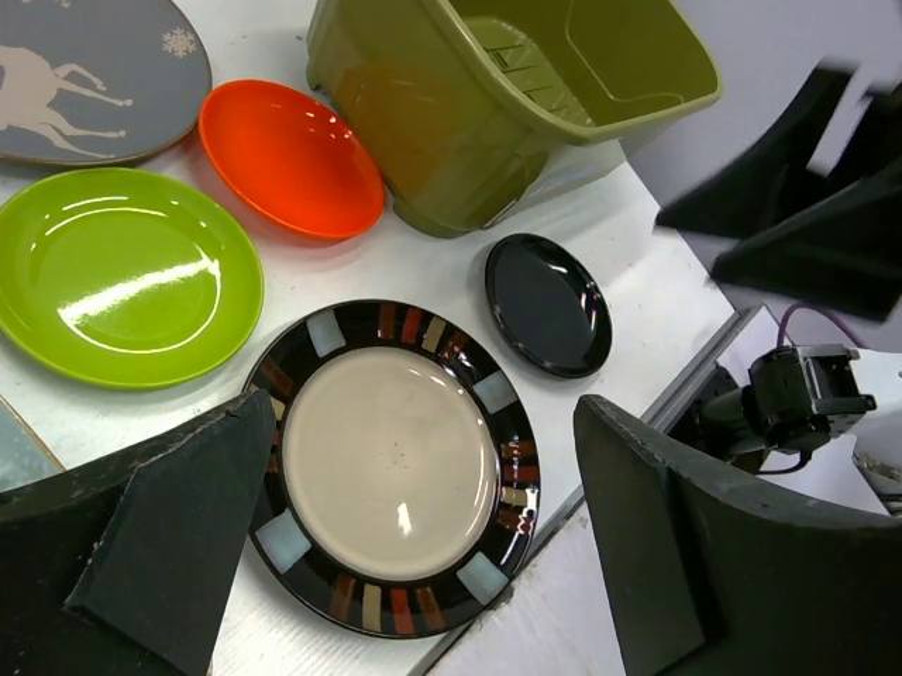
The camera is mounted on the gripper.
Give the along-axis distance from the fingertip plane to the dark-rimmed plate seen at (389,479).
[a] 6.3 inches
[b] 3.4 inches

[b] 3.4 inches

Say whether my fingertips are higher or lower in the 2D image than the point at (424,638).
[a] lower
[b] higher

[b] higher

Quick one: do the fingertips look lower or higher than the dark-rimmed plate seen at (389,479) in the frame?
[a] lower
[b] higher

[b] higher

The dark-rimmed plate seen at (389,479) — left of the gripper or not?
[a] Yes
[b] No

[a] Yes

